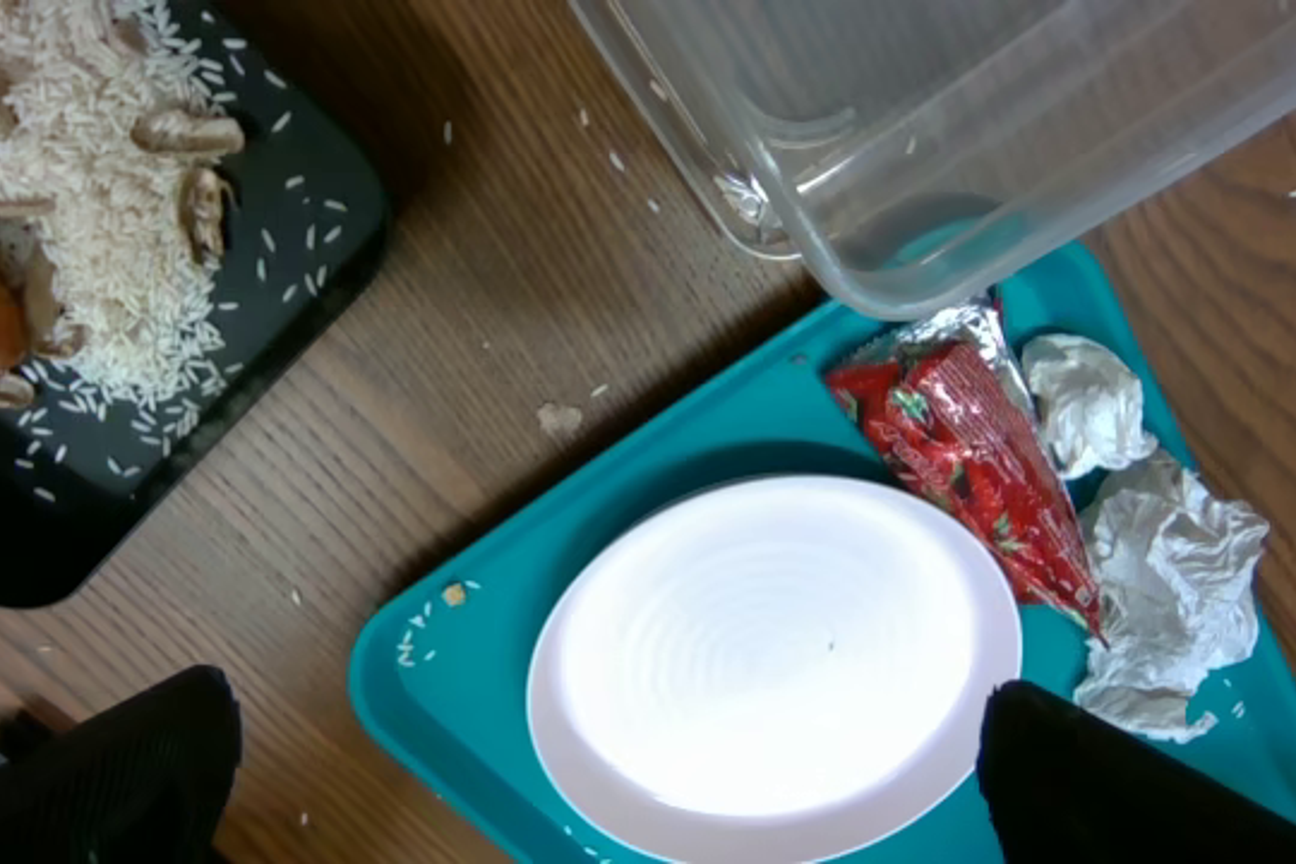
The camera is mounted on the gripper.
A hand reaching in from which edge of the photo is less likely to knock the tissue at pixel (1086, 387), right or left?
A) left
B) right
A

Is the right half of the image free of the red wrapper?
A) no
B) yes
A

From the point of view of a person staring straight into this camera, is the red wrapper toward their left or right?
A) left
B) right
A

